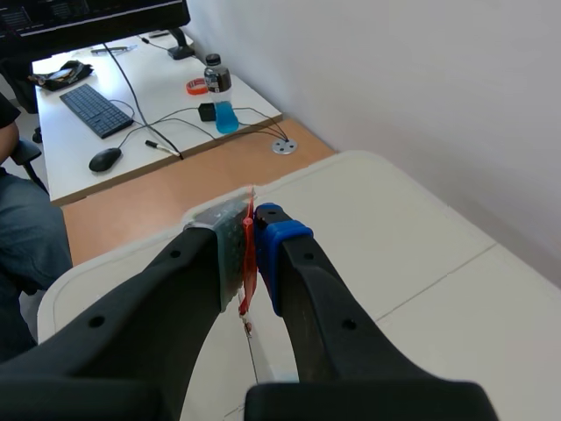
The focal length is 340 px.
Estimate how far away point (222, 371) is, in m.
0.357
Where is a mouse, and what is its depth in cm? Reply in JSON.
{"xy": [108, 157], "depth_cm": 94.9}
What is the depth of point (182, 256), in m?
0.089
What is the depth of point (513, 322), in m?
0.369
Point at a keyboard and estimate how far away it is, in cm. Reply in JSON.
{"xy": [84, 101], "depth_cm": 120.5}
